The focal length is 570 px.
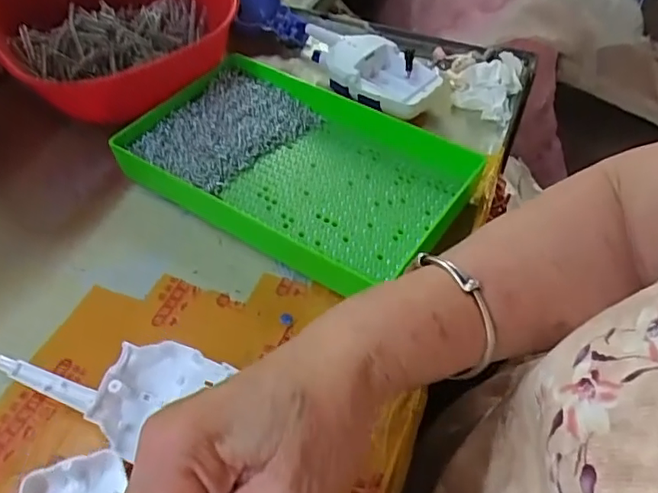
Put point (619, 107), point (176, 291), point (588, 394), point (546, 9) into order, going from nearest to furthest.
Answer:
point (588, 394), point (176, 291), point (546, 9), point (619, 107)

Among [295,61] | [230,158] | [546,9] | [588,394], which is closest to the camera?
[588,394]

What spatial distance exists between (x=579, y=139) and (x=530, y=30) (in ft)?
1.706

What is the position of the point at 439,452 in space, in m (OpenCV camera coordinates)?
(0.075, 0.140, 0.389)

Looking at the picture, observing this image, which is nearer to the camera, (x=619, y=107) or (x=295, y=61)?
(x=295, y=61)

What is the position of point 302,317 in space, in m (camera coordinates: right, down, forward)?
(-0.017, 0.045, 0.369)

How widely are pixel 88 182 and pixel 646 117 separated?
146.2cm

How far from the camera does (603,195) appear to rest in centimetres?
31.7

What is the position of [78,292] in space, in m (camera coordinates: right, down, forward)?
(-0.168, 0.031, 0.385)

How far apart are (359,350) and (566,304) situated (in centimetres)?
12.1

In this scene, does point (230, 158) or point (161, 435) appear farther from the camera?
point (230, 158)

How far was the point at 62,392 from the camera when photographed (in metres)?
0.312

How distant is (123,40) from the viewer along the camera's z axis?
49.3 cm

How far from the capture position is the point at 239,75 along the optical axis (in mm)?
484

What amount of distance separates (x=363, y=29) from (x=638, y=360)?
1.528 ft

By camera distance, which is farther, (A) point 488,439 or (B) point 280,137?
(B) point 280,137

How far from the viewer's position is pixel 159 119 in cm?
45.2

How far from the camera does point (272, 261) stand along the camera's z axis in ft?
1.287

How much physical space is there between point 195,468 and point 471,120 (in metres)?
0.403

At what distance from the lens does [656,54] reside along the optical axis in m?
1.612

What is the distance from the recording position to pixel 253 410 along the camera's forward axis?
205 mm

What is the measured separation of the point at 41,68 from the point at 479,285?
413 millimetres

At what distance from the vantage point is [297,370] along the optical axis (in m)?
0.221
